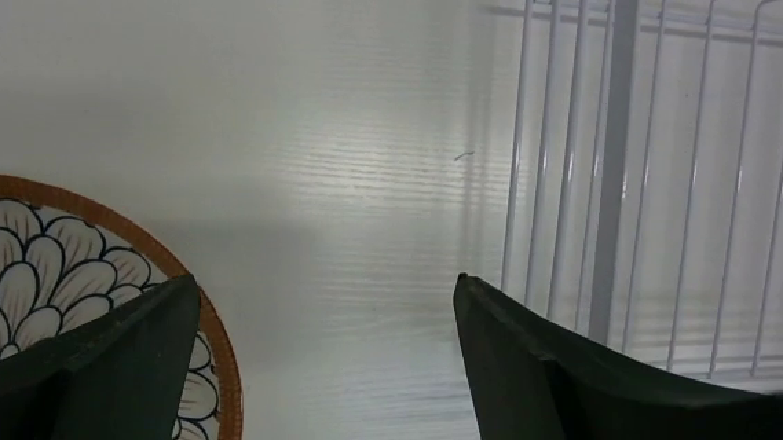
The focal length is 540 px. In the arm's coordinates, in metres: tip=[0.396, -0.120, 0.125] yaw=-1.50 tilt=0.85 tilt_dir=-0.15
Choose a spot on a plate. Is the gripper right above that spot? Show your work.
Plate: pixel (14, 260)
Spot straight below the gripper: (277, 248)
Error right in the picture ~ -0.112 m
Error up in the picture ~ -0.001 m
Picture right, in the arm's axes = (cos(yaw), sin(yaw)) = (cos(-1.50), sin(-1.50)) = (0.071, -0.997)
Picture up, in the arm's axes = (-sin(yaw), cos(yaw)) = (0.997, 0.071)
Move = error right * picture right + error up * picture up = -0.112 * (0.071, -0.997) + (-0.001) * (0.997, 0.071) = (-0.009, 0.112) m
New position = tip + move = (0.396, -0.120) + (-0.009, 0.112) = (0.387, -0.008) m
Length of the move = sqrt((-0.009)**2 + 0.112**2) = 0.112 m
Lined up (within 0.02 m)? 0.112 >= 0.02, so no
